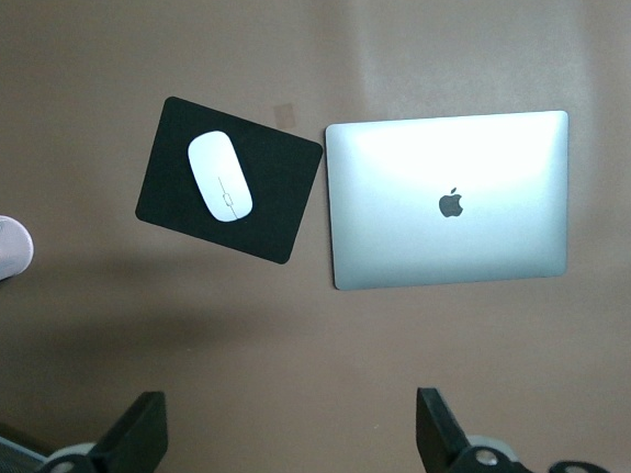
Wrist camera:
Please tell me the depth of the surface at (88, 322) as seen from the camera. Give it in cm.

56.8

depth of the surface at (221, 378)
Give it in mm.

577

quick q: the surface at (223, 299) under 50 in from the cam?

yep

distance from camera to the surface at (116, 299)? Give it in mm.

563

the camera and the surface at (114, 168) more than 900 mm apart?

nope

